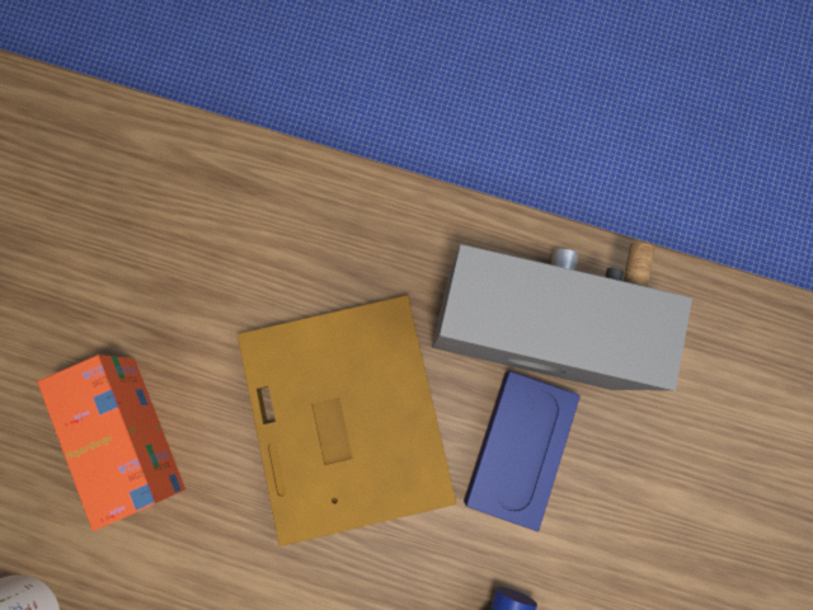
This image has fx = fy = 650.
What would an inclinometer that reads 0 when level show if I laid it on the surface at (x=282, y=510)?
0 deg.
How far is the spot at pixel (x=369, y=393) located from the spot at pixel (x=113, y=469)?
18.0 centimetres.
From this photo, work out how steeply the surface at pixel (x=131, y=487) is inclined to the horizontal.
0 deg.
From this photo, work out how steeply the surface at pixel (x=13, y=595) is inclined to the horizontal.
87 deg.
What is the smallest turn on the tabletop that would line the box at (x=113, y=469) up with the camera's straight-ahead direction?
24 deg.
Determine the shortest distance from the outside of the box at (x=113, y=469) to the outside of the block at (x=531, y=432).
20.9 centimetres.
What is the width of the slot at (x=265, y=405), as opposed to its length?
0.9 centimetres.
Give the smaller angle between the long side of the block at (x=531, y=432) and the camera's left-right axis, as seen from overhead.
71 deg.
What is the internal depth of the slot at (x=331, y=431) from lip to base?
0.4 centimetres.
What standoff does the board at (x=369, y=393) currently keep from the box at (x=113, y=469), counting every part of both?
6.4 centimetres.
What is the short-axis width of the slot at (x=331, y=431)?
2.1 centimetres.
